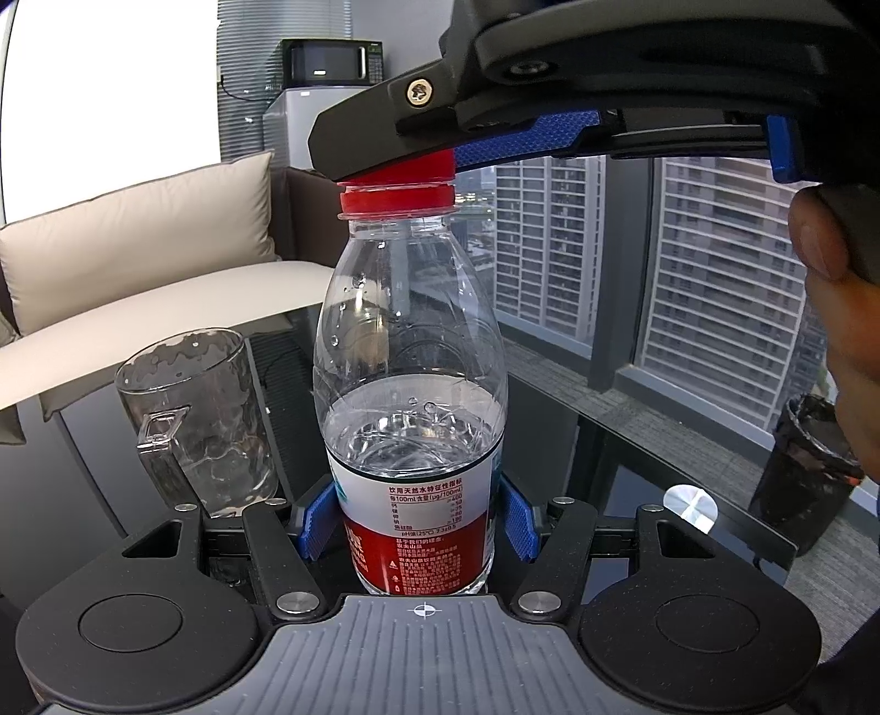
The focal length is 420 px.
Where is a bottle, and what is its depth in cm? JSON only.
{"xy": [411, 375], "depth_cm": 10.4}
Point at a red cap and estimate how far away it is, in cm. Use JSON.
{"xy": [413, 187], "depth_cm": 9.4}
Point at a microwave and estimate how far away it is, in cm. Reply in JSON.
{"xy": [301, 63], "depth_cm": 120.4}
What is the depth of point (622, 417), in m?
1.076
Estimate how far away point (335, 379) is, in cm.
11.1
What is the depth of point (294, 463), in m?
0.273
